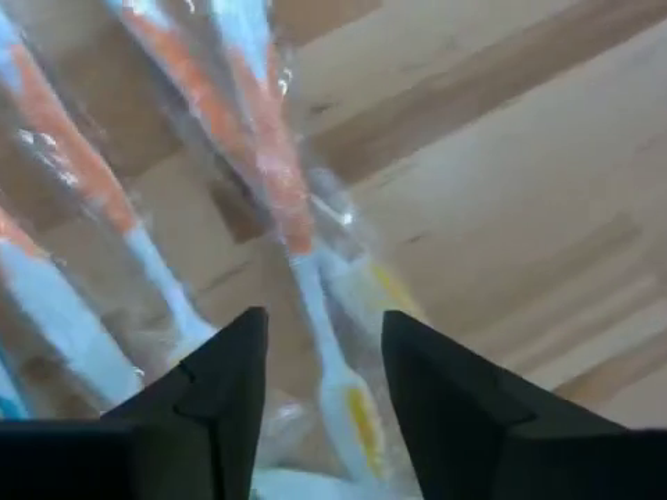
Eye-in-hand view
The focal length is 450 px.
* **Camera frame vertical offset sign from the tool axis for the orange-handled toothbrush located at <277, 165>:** Up
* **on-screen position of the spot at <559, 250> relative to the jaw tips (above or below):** Above
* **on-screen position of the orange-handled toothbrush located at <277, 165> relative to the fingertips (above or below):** Above
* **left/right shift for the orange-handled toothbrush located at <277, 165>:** Left: 0.4 in
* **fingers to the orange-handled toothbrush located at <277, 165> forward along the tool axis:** 1.5 in
